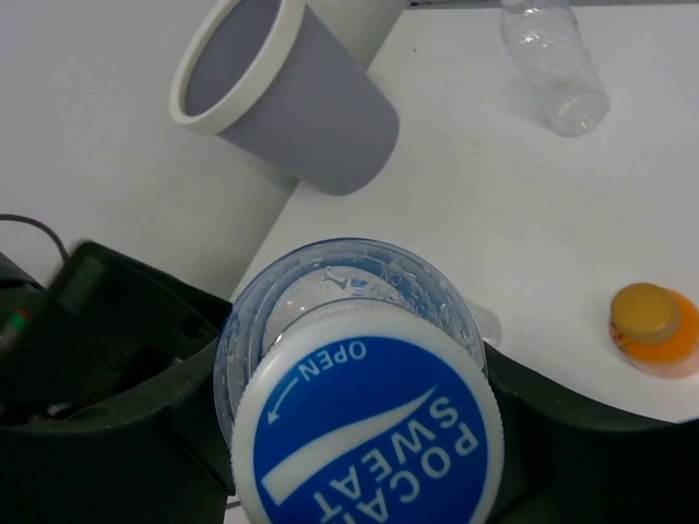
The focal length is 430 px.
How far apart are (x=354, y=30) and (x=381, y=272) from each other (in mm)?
947

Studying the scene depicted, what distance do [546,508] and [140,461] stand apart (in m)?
0.065

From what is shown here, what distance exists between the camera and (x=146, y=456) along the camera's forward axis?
0.223ft

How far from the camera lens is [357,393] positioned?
2.49 inches

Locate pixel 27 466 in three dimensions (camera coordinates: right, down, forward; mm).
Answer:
(-37, 22, 47)

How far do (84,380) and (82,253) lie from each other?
0.049 m

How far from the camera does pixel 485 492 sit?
0.206 ft

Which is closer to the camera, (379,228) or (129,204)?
(379,228)

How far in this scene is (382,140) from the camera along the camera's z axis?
26.97 inches

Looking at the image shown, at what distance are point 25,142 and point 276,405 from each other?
814 millimetres

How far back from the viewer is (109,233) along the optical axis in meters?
0.788

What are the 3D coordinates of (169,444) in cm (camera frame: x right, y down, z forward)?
(-3.4, 3.2, 7.6)

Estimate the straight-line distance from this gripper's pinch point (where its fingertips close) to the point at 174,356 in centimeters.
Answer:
7.0

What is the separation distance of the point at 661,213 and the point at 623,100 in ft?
0.488

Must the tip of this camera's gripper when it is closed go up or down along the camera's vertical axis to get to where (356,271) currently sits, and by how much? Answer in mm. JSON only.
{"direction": "up", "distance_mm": 21}

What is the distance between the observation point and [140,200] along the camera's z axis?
795 millimetres

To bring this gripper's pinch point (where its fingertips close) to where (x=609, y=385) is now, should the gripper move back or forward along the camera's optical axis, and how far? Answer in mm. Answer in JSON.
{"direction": "forward", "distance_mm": 245}

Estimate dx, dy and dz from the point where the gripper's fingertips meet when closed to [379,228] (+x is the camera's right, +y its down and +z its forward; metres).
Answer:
(0.037, -0.081, 0.515)

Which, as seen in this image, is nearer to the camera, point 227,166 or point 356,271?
point 356,271

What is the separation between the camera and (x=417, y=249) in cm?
60.0

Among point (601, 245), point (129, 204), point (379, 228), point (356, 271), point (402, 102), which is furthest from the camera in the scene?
point (129, 204)

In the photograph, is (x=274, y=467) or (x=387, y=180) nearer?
(x=274, y=467)

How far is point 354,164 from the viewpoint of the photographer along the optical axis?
679mm

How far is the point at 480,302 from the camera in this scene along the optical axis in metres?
0.510

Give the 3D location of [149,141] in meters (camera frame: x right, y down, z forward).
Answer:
(-0.373, -0.226, 0.763)

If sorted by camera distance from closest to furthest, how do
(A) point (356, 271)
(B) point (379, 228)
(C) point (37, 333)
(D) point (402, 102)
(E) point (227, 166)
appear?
(A) point (356, 271) → (C) point (37, 333) → (B) point (379, 228) → (D) point (402, 102) → (E) point (227, 166)
